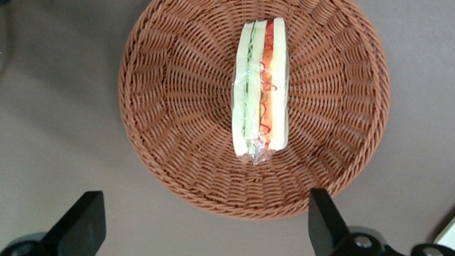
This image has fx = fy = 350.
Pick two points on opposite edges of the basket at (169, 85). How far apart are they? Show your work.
Real span ≈ 29.2 cm
Edge pixels: (119, 89), (389, 89)
Apparent span = 389 - 119 = 270 px
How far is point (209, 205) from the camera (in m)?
0.412
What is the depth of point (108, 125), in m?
0.455
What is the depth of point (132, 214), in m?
0.484
